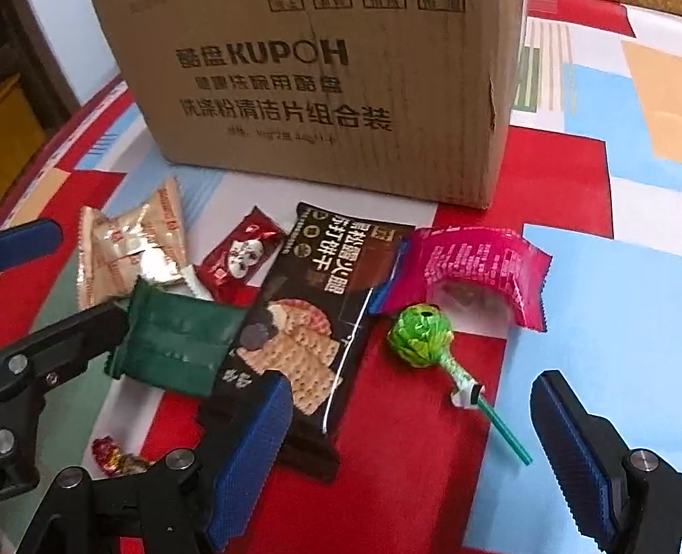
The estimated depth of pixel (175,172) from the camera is 0.286 m.
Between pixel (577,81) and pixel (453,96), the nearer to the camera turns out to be pixel (453,96).
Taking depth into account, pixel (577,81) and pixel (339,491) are 0.317 m apart.
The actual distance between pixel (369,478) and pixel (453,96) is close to 0.155 m.
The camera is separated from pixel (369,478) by 0.150 m.
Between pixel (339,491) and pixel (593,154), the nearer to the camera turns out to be pixel (339,491).
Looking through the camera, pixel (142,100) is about 0.235 m away.
